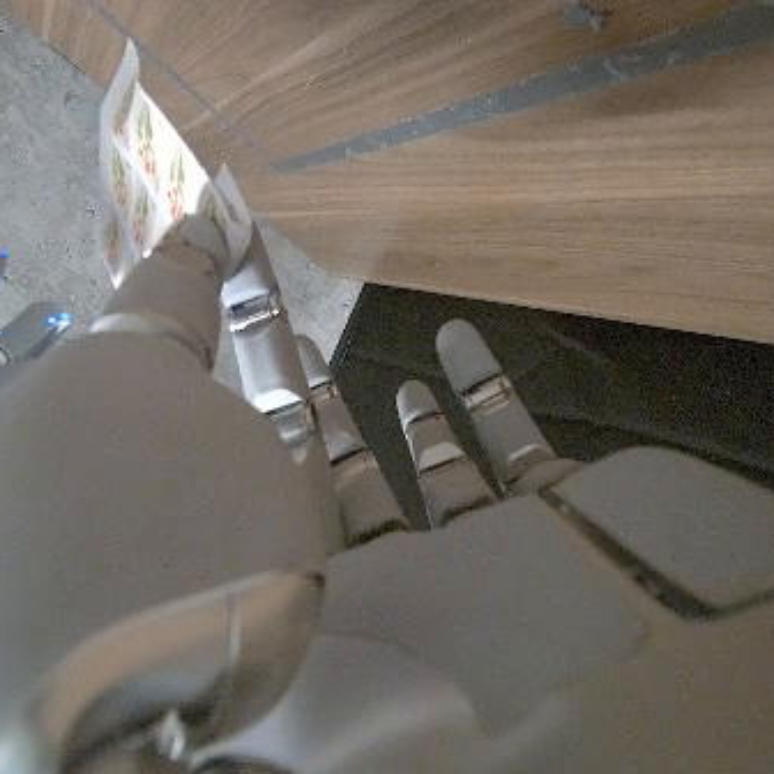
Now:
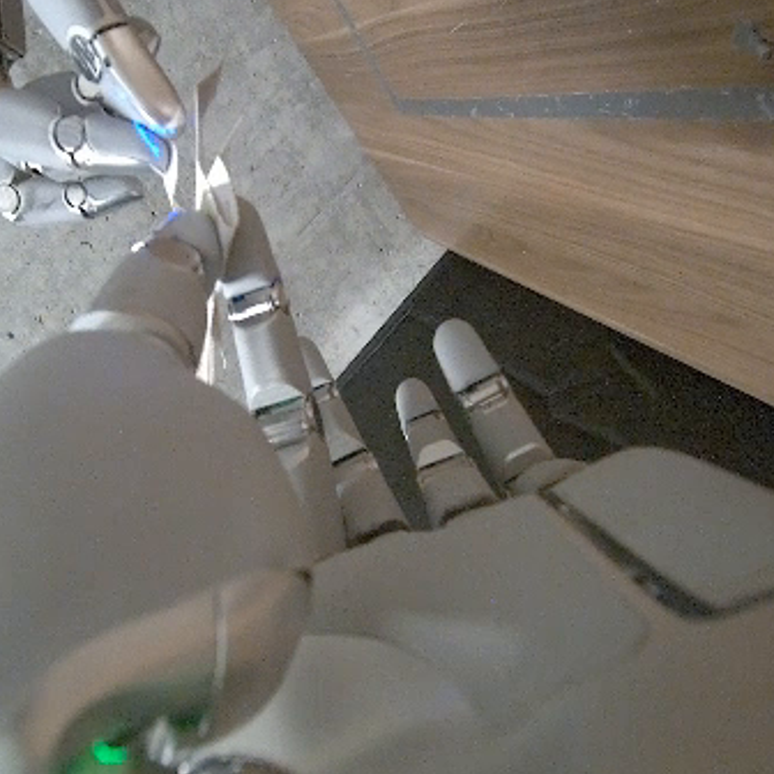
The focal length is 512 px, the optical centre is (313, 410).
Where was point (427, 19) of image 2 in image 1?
[279, 82]
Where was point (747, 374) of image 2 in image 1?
[676, 313]
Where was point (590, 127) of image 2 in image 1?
[461, 135]
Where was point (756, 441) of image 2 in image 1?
[706, 371]
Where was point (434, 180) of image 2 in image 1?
[332, 224]
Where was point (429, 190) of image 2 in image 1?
[330, 234]
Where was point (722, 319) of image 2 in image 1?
[637, 270]
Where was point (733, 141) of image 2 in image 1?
[596, 109]
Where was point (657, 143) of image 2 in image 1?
[527, 132]
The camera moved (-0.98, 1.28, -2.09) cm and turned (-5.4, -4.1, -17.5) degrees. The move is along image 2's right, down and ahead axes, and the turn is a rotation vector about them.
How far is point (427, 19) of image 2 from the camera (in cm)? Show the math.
Match in image 1: (279, 82)
Lens distortion: small, but non-square pixels can throw off triangulation
Depth by eye ~ 42.5 cm
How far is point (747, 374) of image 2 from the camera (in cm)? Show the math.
Match in image 1: (676, 313)
Lens distortion: small, but non-square pixels can throw off triangulation
Depth by eye ~ 41.2 cm
